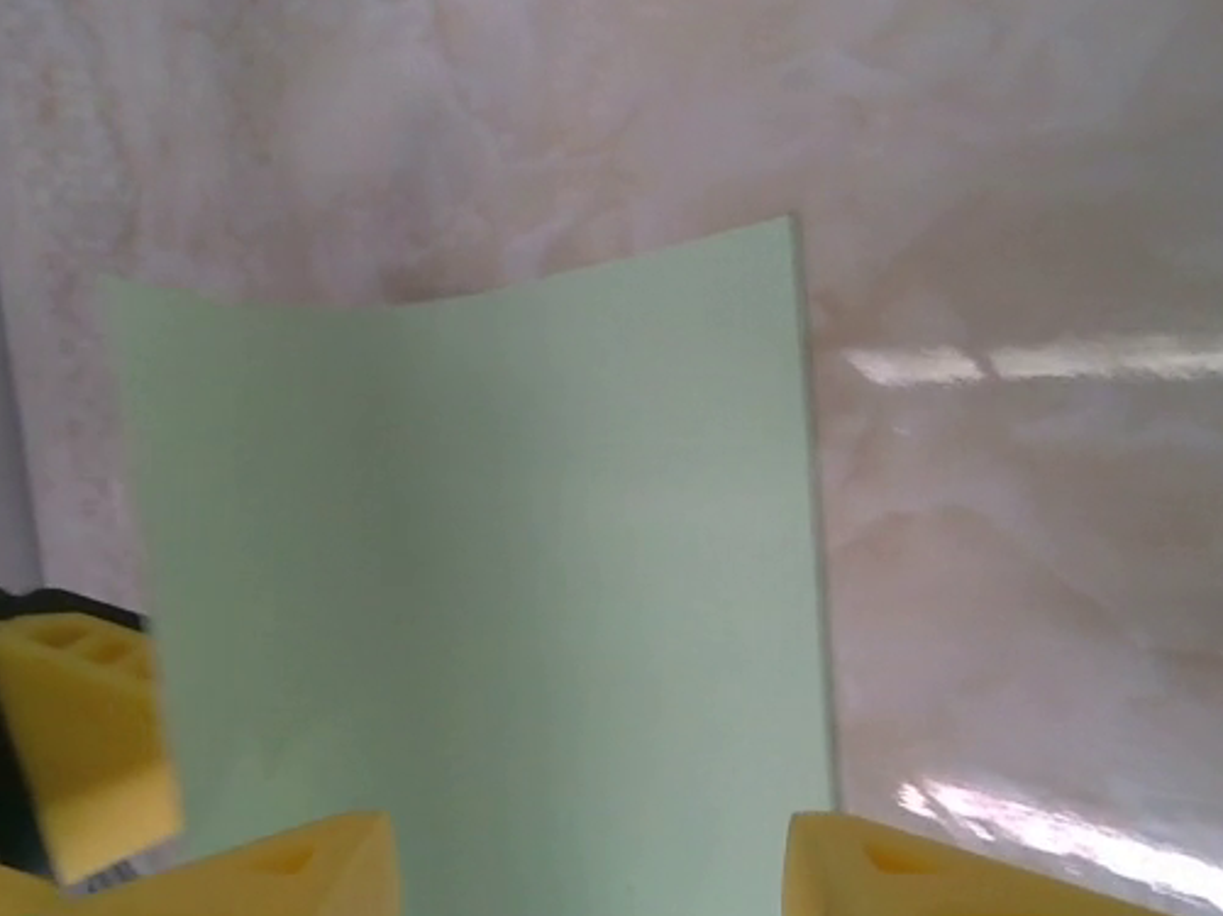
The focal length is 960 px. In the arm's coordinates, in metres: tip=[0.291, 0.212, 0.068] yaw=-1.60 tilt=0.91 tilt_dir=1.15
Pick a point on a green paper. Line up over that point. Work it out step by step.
Green paper: at (479, 545)
Spot straight below the gripper: (923, 709)
Offset right in the image ~ -0.109 m
Offset up in the image ~ 0.007 m
Image right, in the arm's axes = (cos(yaw), sin(yaw)) = (cos(-1.60), sin(-1.60)) = (-0.029, -1.000)
Image up, in the arm's axes = (-sin(yaw), cos(yaw)) = (1.000, -0.029)
Move = offset right * image right + offset up * image up = -0.109 * (-0.029, -1.000) + 0.007 * (1.000, -0.029) = (0.010, 0.109) m
New position = tip + move = (0.291, 0.212) + (0.010, 0.109) = (0.301, 0.321) m
Distance to move = sqrt(0.010**2 + 0.109**2) = 0.109 m
Lined up already (within 0.02 m)? 0.109 >= 0.02, so no
